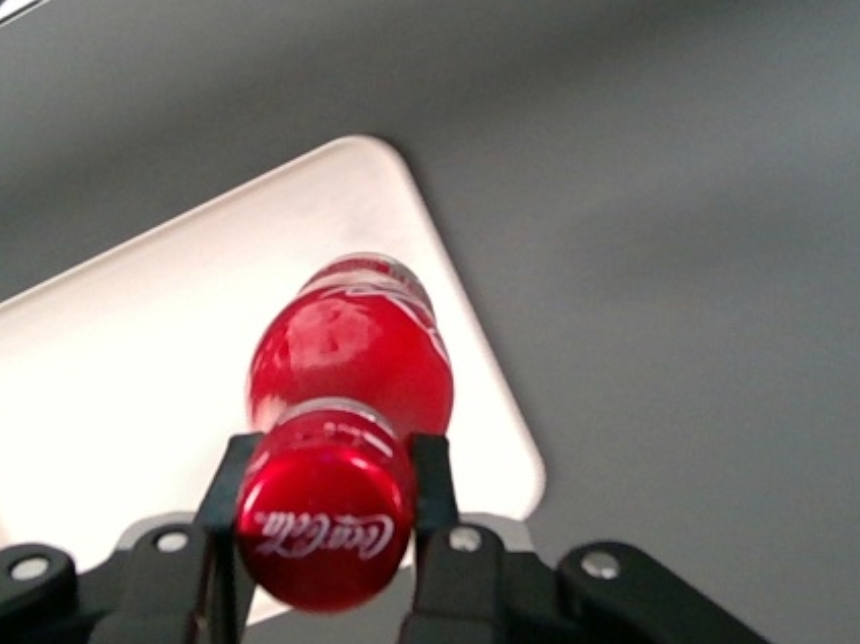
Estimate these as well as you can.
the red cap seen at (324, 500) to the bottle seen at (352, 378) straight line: 4.7 centimetres
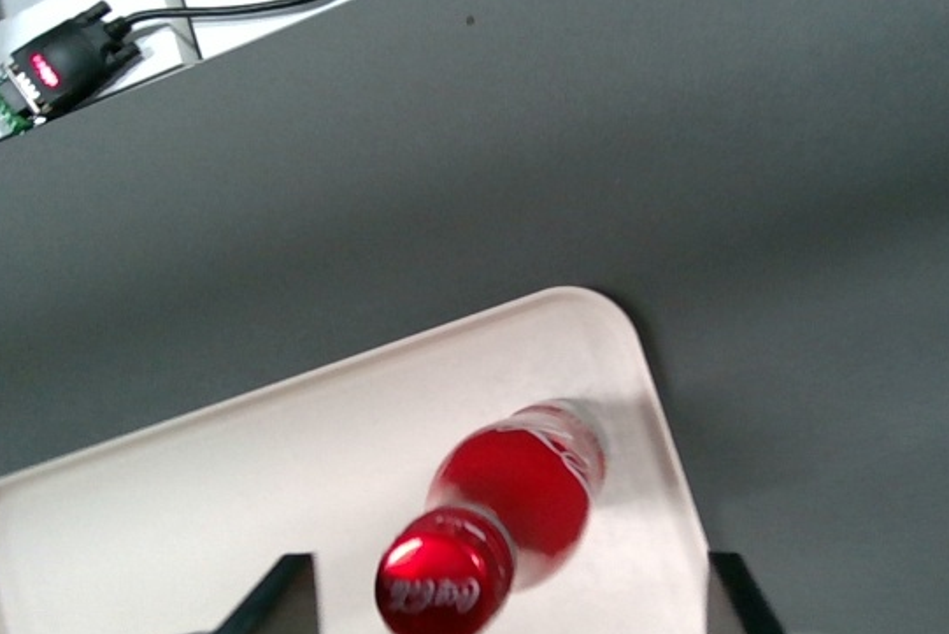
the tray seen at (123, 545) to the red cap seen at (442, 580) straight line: 27.9 centimetres
